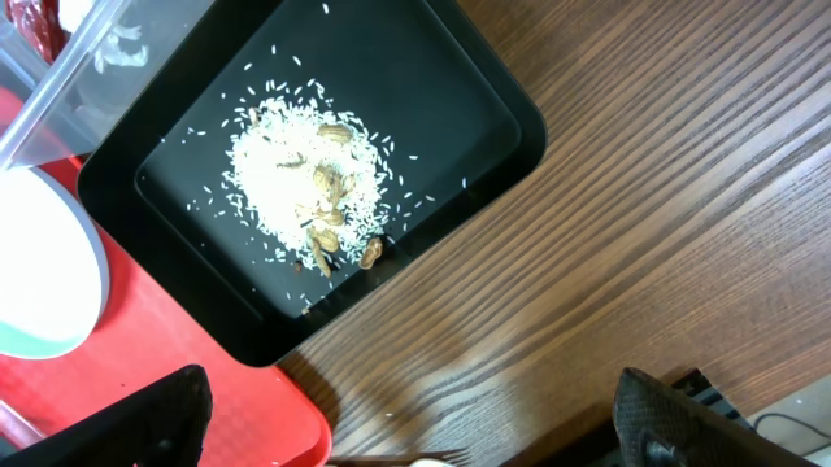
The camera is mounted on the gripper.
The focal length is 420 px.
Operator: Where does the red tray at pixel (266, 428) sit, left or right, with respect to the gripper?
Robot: left
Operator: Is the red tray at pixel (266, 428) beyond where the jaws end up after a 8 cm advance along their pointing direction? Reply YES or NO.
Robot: YES
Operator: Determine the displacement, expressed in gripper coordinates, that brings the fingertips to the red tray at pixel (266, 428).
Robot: left: 13.3 cm, down: 24.9 cm, forward: 19.9 cm
